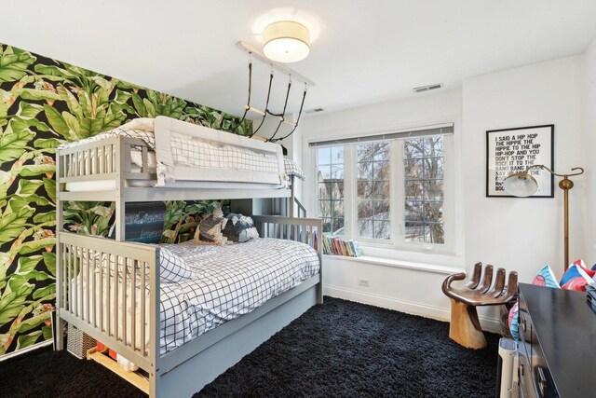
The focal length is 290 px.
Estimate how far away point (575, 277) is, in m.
1.566
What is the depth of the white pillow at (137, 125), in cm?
183.9
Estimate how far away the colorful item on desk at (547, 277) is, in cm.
172.7
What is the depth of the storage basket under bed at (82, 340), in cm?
208.8
